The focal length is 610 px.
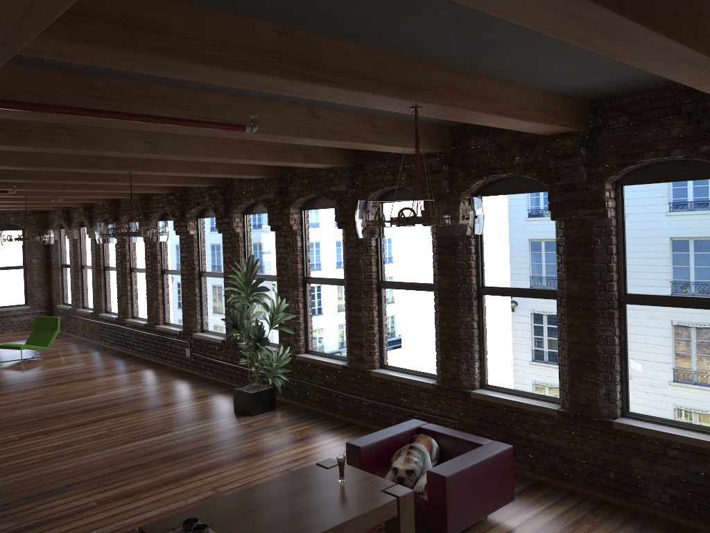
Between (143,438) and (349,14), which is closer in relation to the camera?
(349,14)

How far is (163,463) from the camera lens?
6426mm

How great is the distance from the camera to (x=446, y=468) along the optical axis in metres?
4.50

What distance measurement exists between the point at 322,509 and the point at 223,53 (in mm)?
2897

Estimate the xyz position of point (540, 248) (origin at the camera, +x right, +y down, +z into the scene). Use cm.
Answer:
(176, 10, 584)

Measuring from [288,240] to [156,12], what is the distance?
5.96m

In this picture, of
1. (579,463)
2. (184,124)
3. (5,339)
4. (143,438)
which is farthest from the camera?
(5,339)

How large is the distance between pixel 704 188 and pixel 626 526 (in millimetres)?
2689

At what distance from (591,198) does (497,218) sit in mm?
1144

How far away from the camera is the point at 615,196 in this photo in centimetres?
525

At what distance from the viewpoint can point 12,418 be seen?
8.23 meters

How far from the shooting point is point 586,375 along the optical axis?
17.5ft

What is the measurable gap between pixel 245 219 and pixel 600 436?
6.07 metres

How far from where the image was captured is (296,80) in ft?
10.2

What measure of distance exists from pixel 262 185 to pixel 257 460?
12.1 feet

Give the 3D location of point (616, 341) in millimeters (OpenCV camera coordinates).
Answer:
(2215, 873, 5212)

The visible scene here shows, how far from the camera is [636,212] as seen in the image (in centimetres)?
517

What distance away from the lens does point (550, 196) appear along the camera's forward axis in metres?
5.48

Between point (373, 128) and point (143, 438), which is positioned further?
point (143, 438)

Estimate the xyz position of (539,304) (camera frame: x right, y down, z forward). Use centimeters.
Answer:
(176, 63, 583)

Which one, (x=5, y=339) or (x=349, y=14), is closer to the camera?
(x=349, y=14)

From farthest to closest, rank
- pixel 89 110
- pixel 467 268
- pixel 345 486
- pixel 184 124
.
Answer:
pixel 467 268
pixel 345 486
pixel 184 124
pixel 89 110

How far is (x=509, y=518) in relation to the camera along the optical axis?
16.3ft
